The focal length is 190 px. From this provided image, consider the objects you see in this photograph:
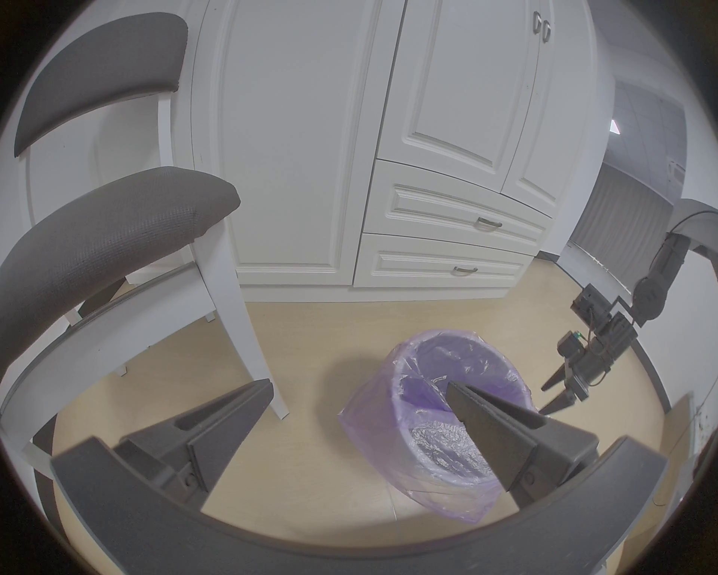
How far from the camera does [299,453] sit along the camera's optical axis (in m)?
0.307

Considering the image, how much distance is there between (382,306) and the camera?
673mm

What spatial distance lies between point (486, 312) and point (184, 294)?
0.927m

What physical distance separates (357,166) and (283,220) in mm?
212

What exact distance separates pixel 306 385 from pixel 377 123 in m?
0.604

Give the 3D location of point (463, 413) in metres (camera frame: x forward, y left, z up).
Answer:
(0.071, -0.046, -0.056)

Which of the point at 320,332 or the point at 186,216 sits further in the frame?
the point at 320,332

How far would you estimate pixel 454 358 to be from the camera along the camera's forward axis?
324 millimetres

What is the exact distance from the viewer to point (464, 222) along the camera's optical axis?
20.25 inches

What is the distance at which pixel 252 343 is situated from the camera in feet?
0.596

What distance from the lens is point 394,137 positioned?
1.144 ft

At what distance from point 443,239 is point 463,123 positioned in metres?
0.322

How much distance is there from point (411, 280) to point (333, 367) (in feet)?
1.209

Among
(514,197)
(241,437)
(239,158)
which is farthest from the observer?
(514,197)

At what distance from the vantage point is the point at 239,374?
40.4 cm

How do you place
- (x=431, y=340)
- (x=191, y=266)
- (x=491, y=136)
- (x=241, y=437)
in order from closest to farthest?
(x=241, y=437)
(x=191, y=266)
(x=431, y=340)
(x=491, y=136)

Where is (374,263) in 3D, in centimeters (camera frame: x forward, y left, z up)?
(56.3, -4.6, 7.3)

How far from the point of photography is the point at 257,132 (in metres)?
0.293

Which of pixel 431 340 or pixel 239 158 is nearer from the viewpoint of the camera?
pixel 431 340

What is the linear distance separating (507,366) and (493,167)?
500 millimetres

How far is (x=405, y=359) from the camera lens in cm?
25.4

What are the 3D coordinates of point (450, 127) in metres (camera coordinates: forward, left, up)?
(0.339, -0.209, 0.370)

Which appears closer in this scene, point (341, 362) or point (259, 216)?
point (259, 216)
